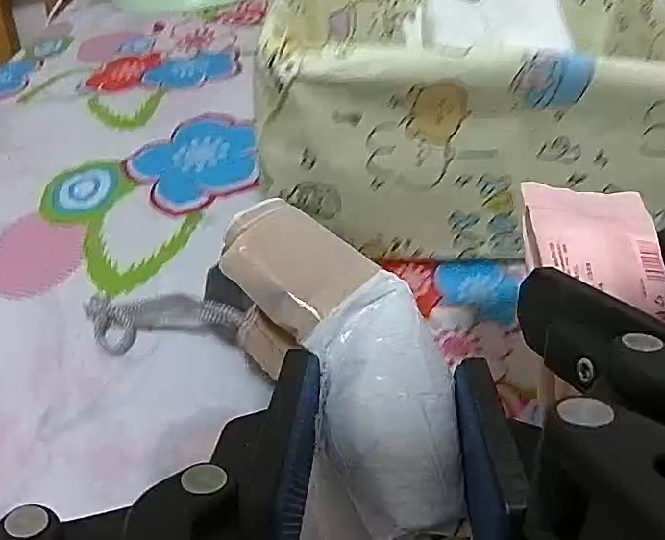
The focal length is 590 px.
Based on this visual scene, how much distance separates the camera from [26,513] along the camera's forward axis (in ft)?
0.23

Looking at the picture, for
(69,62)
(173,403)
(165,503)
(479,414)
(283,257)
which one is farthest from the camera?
(69,62)

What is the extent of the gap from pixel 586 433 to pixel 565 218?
3.73 inches

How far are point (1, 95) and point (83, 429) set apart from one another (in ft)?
1.03

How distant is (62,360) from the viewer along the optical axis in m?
0.22

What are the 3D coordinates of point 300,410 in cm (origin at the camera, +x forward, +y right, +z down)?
(9.8, -0.6, 2.4)

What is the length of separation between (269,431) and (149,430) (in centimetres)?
12.1

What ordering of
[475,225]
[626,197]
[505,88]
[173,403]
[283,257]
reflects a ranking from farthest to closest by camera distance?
1. [475,225]
2. [173,403]
3. [505,88]
4. [626,197]
5. [283,257]

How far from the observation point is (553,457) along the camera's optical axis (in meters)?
0.07

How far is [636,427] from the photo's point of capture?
63 millimetres

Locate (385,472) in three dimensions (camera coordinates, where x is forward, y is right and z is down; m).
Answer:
(0.107, 0.010, 0.038)

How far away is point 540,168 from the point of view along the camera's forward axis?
20.7 centimetres

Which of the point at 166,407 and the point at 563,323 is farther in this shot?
the point at 166,407

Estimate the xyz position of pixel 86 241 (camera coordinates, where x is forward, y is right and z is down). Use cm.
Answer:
(26.5, -11.7, -1.2)

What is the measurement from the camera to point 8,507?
0.553 feet

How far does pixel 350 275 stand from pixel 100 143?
25.6cm

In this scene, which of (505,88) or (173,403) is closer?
(505,88)

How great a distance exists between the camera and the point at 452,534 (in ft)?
0.33

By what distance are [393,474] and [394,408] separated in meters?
0.01

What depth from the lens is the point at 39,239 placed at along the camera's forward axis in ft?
0.88

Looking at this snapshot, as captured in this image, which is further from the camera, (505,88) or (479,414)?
(505,88)

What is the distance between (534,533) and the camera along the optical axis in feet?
0.21

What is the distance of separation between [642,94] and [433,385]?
138 millimetres
